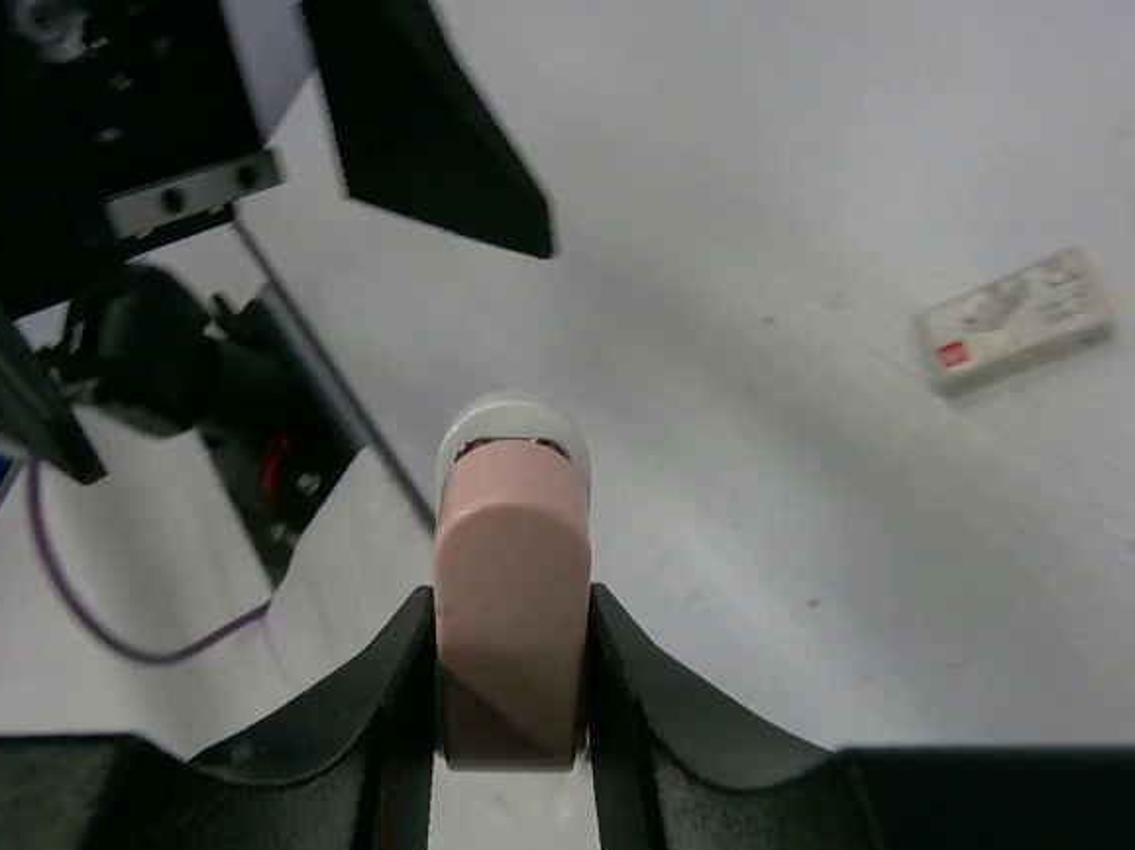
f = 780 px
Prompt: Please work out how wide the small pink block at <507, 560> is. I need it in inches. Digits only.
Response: 0.8

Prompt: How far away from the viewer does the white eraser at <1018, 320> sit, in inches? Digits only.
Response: 10.2

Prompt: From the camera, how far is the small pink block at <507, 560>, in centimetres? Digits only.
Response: 10.9

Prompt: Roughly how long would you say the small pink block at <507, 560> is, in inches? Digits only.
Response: 2.0

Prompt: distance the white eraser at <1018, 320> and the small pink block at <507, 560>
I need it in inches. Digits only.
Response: 9.3

